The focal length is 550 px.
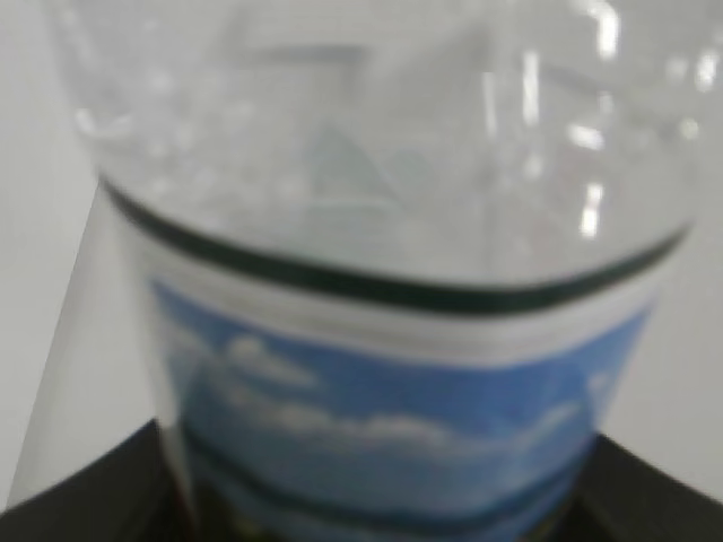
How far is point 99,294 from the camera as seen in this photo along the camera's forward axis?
0.43m

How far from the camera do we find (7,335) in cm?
35.5

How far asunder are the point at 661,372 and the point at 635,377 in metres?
0.02

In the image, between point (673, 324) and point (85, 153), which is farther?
point (85, 153)

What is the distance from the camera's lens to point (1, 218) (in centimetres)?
35.3

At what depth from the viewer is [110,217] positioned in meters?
0.46

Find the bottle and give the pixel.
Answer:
(384,283)

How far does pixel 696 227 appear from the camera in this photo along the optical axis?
375 millimetres

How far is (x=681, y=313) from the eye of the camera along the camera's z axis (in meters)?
0.35

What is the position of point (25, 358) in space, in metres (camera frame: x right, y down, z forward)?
(-0.224, 0.072, 0.371)

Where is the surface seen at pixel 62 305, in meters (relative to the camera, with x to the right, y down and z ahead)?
(-0.225, 0.041, 0.418)

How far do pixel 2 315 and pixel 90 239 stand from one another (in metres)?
0.11

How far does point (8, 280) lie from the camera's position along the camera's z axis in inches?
14.13

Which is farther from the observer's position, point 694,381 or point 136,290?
point 136,290

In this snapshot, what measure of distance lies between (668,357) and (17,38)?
1.540 feet

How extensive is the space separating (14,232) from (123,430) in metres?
0.15

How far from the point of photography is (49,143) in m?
0.41

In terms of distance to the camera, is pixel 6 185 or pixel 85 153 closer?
pixel 6 185
